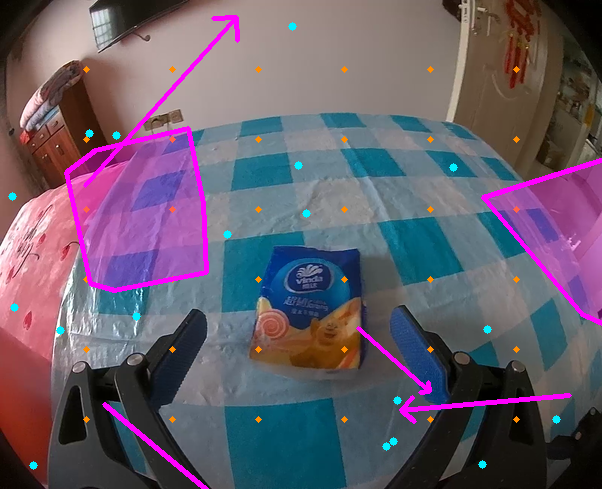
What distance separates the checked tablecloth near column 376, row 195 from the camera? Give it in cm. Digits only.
18.6

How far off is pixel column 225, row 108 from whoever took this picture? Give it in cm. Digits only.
116.8

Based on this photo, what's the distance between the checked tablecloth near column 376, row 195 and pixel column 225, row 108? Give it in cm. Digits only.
135.2

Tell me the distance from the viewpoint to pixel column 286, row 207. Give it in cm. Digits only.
17.9

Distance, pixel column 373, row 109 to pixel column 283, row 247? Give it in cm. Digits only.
134.4

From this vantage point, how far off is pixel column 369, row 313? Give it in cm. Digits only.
12.5

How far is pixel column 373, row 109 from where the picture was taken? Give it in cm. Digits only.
112.6

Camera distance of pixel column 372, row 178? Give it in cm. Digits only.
20.0

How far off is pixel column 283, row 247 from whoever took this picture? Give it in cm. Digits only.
14.3

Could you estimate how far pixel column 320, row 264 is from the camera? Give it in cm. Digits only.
12.9

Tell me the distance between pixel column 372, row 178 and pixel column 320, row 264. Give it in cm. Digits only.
11.6

